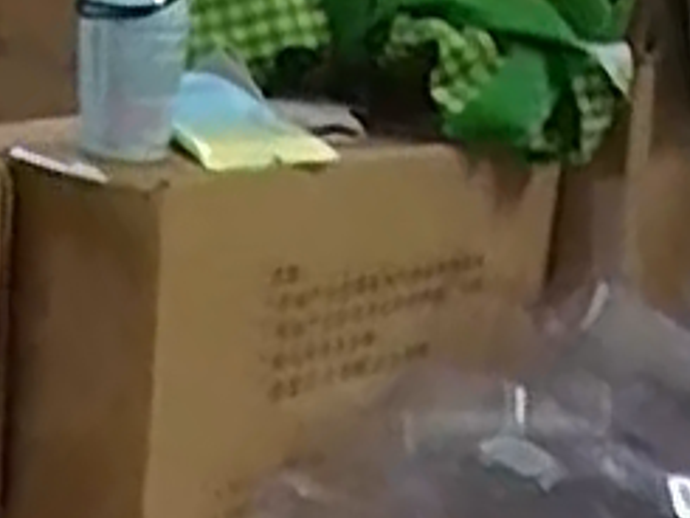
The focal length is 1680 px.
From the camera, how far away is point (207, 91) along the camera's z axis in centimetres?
67.9

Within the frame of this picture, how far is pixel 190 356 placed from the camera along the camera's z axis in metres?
0.604

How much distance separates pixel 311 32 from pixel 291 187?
5.29 inches

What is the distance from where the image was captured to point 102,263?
23.87 inches

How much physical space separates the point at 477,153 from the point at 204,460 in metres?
0.191

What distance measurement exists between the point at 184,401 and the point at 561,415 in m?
0.151

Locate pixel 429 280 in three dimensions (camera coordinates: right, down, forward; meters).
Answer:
(0.035, 0.009, 0.718)

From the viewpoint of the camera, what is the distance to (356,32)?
2.449ft

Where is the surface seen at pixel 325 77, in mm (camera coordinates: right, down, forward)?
(-9, -84, 777)

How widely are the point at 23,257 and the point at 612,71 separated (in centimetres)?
27.3

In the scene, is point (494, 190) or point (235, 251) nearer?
point (235, 251)

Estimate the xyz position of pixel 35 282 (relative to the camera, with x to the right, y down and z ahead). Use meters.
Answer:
(-0.112, 0.009, 0.602)

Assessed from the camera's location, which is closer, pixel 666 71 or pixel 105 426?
pixel 105 426

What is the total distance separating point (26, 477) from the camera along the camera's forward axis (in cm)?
60.0

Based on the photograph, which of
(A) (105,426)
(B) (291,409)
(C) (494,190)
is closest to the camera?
(A) (105,426)

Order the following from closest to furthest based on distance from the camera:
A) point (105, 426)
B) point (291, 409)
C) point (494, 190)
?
point (105, 426), point (291, 409), point (494, 190)

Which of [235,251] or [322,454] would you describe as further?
[322,454]

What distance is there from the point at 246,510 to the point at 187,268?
0.106 metres

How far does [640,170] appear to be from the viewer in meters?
0.797

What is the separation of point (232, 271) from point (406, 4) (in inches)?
6.47

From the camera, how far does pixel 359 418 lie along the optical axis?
694mm

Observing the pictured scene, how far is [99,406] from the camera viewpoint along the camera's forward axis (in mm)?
596

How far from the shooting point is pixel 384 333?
2.283ft
